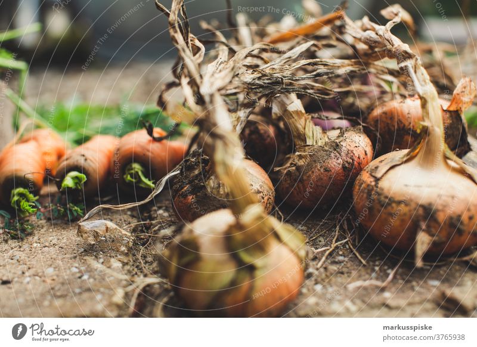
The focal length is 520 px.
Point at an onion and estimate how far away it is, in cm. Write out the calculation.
Location: (235, 265)
Edges: (160, 265), (301, 265)
Span in the image = 301 - 160 = 141 px
Real span ≈ 7.2 cm
Distance = focal length · real span / span in the image = 520 · 7.2 / 141 = 26.6 cm
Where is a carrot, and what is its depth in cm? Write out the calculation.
Location: (144, 160)
Edges: (113, 177), (177, 141)
Span in the image = √((177 - 113)² + (177 - 141)²) = 73 px
Real span ≈ 5.4 cm
Distance = focal length · real span / span in the image = 520 · 5.4 / 73 = 38.5 cm
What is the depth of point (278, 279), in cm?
26.5
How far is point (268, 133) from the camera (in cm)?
39.3
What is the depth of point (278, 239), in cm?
27.1
